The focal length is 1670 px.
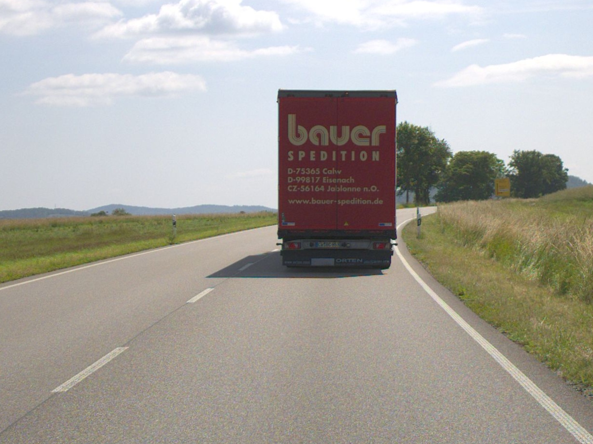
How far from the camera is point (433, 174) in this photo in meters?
34.8

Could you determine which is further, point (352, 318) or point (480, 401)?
point (352, 318)

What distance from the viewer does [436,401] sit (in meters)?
12.8

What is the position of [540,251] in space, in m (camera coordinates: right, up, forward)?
(5.46, -0.67, 37.24)

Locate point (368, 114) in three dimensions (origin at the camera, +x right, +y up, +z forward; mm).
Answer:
(1515, 2238, 34960)

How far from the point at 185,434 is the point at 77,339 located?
770 centimetres

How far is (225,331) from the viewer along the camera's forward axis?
19.3m

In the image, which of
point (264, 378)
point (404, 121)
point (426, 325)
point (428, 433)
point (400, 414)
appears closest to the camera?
point (428, 433)

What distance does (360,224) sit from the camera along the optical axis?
35.0 metres

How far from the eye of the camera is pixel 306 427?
36.8 ft

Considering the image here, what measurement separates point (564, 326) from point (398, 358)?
3.95 m

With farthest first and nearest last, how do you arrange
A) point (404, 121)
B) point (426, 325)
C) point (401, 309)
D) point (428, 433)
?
point (404, 121) → point (401, 309) → point (426, 325) → point (428, 433)

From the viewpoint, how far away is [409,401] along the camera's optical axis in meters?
12.7

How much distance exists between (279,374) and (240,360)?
1.23 metres

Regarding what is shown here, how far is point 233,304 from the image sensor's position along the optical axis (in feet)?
79.5

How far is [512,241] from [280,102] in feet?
39.7

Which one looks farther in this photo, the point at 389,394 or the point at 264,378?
the point at 264,378

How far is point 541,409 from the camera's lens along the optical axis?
1237 cm

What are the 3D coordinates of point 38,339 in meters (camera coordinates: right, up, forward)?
(-2.86, -1.30, 18.49)

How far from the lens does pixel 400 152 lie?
35.0m

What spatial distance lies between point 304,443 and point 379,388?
3143 mm

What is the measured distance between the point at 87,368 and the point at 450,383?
3.35 metres

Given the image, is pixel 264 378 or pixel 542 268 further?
pixel 542 268
